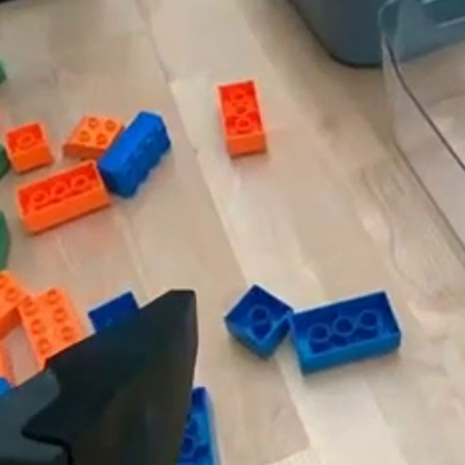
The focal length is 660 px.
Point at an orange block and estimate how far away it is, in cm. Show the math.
Location: (61, 197)
Opposite edges: (21, 212), (101, 182)
Apparent span = √((101 − 21)² + (212 − 182)²) = 85 px
Real span ≈ 6.3 cm
Depth = focal length × real span / apparent span = 660 × 6.3 / 85 = 48.9 cm
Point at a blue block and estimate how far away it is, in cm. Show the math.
Location: (345, 329)
Opposite edges: (294, 345), (395, 318)
Apparent span = √((395 − 294)² + (345 − 318)²) = 105 px
Real span ≈ 6.5 cm
Depth = focal length × real span / apparent span = 660 × 6.5 / 105 = 40.9 cm
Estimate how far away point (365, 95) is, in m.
0.557
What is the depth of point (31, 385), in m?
0.070
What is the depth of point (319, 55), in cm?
59.3
